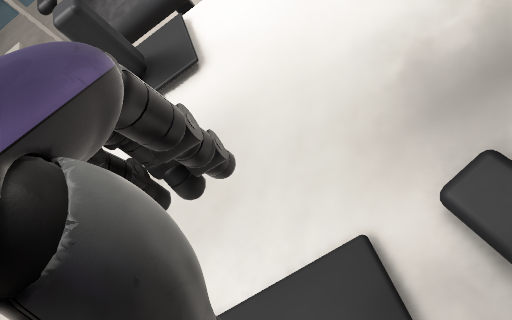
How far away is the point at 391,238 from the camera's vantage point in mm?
451

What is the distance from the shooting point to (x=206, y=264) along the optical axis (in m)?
0.549

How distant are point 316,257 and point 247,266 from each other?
8.4cm

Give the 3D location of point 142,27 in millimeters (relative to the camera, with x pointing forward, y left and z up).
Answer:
(1336, 329, 384)

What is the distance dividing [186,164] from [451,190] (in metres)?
0.250

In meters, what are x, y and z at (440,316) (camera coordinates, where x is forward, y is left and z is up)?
(0.398, -0.160, -0.135)

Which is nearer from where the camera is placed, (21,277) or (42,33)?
(21,277)

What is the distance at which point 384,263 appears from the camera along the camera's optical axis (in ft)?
1.454

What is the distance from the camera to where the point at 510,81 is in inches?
18.18

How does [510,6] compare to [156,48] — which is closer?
[510,6]

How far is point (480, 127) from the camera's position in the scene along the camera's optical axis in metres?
0.456

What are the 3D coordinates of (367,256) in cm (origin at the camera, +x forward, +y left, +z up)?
(44.1, -10.7, -9.2)

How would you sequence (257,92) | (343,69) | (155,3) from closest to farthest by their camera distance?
(343,69) → (257,92) → (155,3)

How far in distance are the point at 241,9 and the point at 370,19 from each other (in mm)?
235

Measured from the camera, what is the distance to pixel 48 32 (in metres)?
2.288

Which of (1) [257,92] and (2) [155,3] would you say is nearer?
(1) [257,92]

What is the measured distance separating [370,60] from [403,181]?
171 millimetres

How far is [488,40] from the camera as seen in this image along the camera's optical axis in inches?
19.48

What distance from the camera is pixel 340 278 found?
44.5 cm

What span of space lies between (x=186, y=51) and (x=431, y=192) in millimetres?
453

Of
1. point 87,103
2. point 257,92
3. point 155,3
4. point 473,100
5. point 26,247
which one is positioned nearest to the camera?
point 26,247

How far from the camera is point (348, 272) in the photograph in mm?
443

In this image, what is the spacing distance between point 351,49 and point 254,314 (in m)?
0.343
